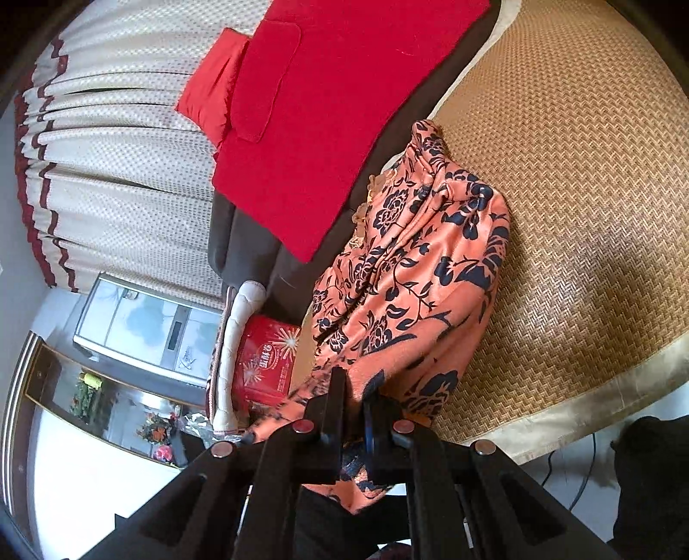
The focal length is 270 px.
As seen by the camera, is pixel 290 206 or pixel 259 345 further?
pixel 259 345

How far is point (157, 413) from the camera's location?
4.063 ft

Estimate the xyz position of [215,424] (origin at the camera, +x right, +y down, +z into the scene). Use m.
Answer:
(-0.370, 0.337, 0.609)

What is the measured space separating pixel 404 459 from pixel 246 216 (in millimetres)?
872

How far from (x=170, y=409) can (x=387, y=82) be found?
1.86 metres

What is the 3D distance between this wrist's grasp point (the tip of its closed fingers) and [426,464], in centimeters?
7.5

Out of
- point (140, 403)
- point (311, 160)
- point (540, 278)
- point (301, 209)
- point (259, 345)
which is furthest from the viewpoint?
point (140, 403)

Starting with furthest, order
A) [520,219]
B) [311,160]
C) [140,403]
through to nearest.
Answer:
1. [140,403]
2. [311,160]
3. [520,219]

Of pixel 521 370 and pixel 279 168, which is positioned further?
pixel 279 168

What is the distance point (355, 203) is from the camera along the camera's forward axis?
1.931 feet

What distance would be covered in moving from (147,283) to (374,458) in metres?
1.74

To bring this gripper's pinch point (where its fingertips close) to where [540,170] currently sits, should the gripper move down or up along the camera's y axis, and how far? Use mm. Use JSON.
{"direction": "up", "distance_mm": 140}

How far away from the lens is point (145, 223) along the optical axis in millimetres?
991

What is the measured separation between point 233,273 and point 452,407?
3.368 ft

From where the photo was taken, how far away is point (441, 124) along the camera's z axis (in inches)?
12.34

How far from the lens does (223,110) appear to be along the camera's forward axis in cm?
58.4

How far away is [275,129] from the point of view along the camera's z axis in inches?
21.73

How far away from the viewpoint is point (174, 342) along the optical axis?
1.23 meters

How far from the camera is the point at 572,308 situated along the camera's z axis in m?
0.12

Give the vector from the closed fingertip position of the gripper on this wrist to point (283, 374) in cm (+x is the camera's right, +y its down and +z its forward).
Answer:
(-20.2, 18.6, 64.4)

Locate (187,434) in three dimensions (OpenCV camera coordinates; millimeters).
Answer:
(-930, 762, 1171)

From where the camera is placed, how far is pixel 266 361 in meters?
0.78

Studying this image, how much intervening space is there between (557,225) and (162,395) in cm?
170.0

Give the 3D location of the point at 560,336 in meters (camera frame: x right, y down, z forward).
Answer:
(0.133, 0.022, 0.126)

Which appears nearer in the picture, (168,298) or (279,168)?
(279,168)

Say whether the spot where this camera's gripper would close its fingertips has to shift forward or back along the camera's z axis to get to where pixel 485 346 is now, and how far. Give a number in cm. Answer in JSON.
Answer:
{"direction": "forward", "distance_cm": 4.9}

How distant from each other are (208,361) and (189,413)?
1.314ft
